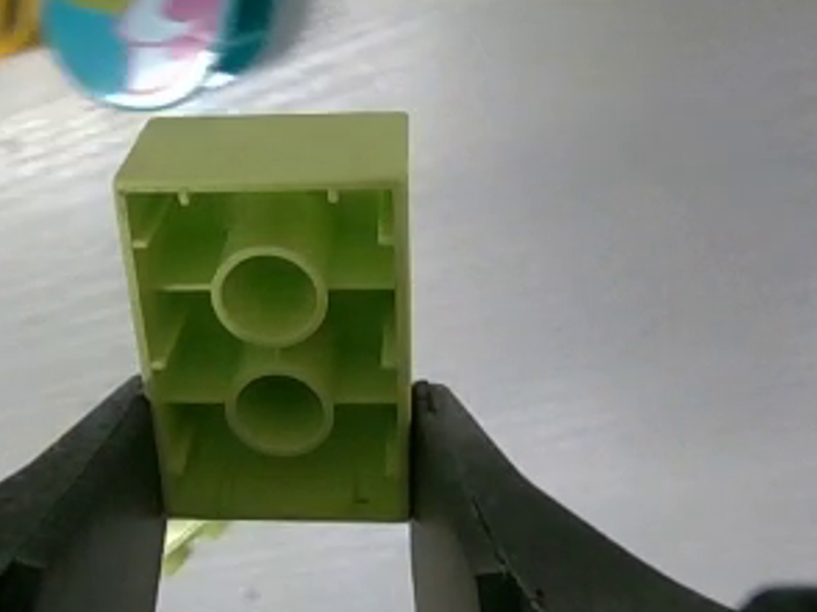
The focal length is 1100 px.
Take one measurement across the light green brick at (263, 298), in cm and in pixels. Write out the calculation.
True size ≈ 4.7 cm
Edge pixels: (261, 118), (267, 519)
Size in pixels = √((267 − 261)² + (519 − 118)²) = 401 px
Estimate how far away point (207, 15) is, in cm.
20.3
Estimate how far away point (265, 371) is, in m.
0.119
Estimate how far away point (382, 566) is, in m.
0.264
